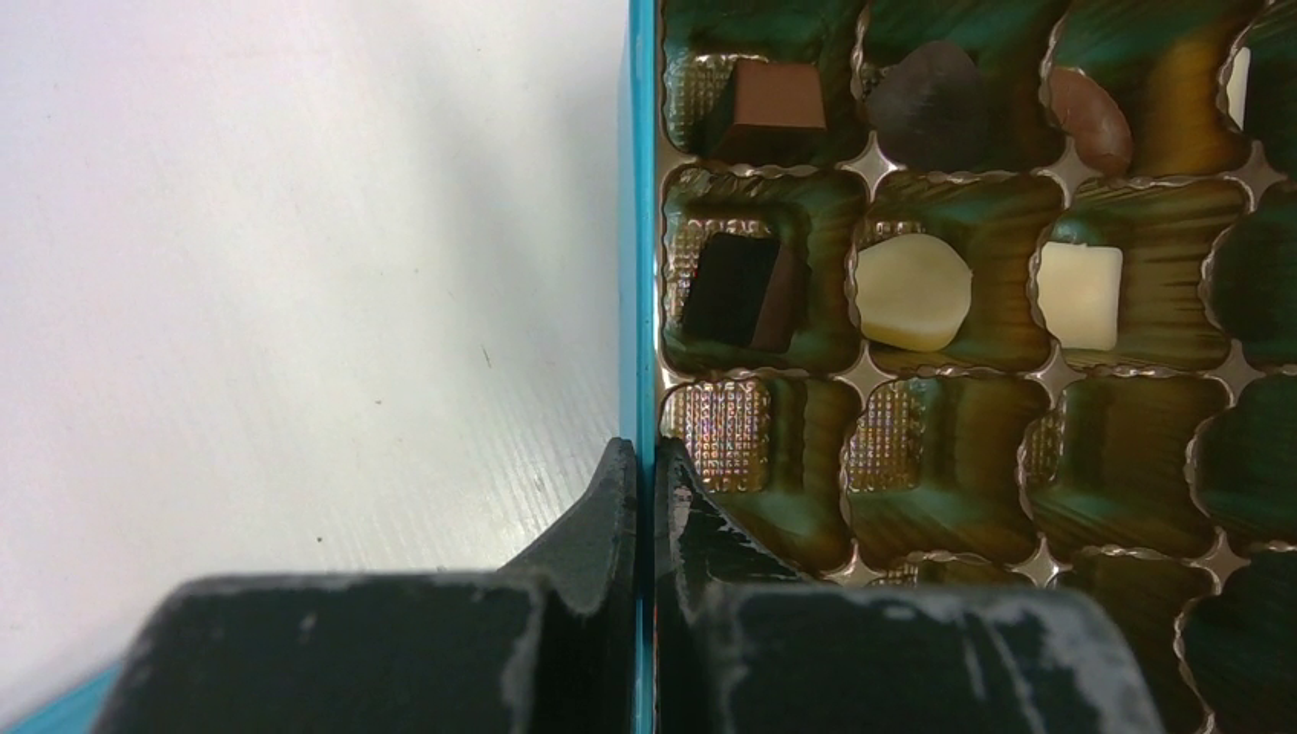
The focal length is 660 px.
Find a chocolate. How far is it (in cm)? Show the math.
Position in the image: (745, 305)
Edge pixels: (694, 278), (804, 304)
Size in the image = √((804 − 694)² + (304 − 278)²) = 113 px
Physical size ≈ 3.3 cm
Depth = focal length × physical size ÷ size in the image = 660 × 3.3 ÷ 113 = 19.3 cm
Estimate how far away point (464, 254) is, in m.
0.21
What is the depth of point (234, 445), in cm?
21.7
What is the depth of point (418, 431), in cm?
21.4
